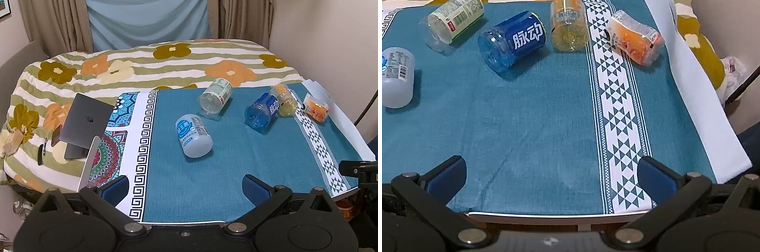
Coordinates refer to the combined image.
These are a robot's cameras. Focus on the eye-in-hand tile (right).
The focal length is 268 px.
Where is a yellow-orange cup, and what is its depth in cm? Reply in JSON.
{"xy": [569, 23], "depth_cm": 38.5}
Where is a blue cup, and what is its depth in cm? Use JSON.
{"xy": [512, 40], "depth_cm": 36.0}
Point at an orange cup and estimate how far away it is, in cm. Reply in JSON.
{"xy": [636, 41], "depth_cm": 37.6}
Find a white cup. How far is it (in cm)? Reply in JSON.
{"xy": [394, 77], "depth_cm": 32.1}
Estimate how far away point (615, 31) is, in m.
0.394
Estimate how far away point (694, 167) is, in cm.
28.4
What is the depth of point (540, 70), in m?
0.400
